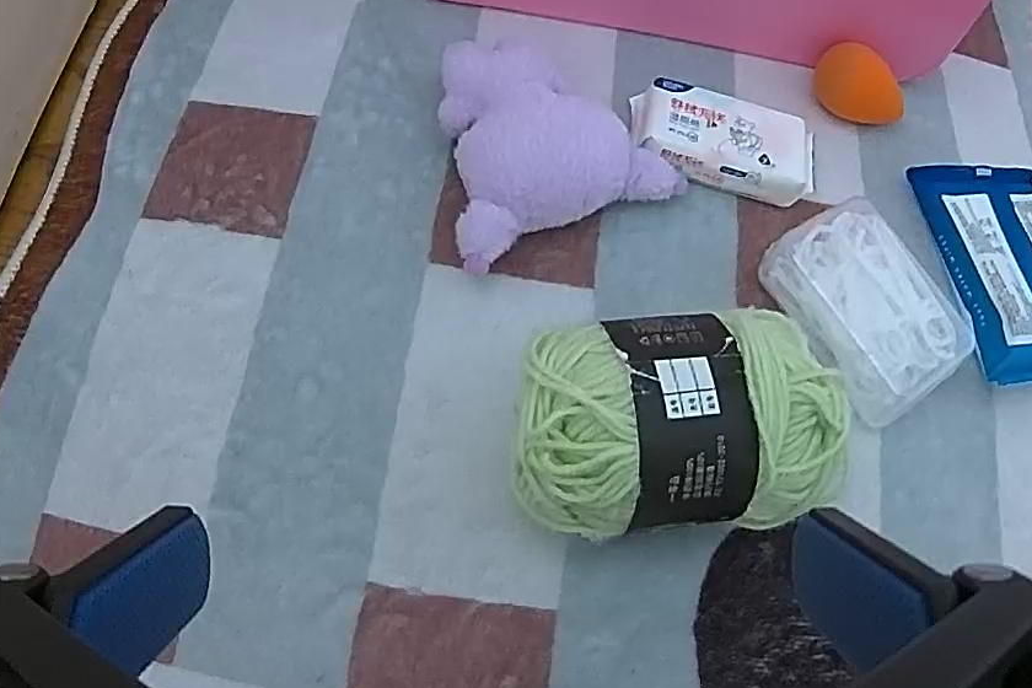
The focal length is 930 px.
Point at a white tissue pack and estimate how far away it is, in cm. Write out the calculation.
Location: (721, 141)
Opposite edges: (632, 115), (813, 170)
Span in pixels = sqrt((813 - 632)**2 + (170 - 115)**2) = 189 px
True span ~ 8.8 cm
Depth = focal length * true span / span in pixels = 930 * 8.8 / 189 = 43.3 cm
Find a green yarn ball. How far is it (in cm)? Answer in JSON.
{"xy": [678, 424], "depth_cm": 28.8}
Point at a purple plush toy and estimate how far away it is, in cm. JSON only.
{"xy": [546, 148], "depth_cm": 37.4}
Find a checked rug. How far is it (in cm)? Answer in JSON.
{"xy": [263, 307], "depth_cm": 37.0}
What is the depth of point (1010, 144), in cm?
46.1
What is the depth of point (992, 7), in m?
0.52
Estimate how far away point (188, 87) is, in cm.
42.0
